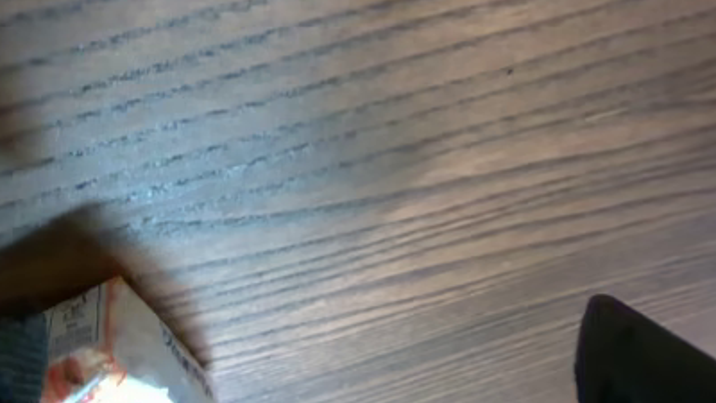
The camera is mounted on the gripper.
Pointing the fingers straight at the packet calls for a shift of 3.3 cm to the left and 2.4 cm down.
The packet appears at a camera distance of 11.2 cm.
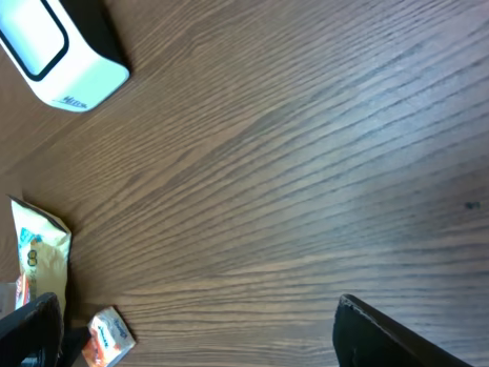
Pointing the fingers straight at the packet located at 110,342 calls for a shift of 9.6 cm to the left and 24.3 cm down.
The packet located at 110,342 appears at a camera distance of 37.8 cm.
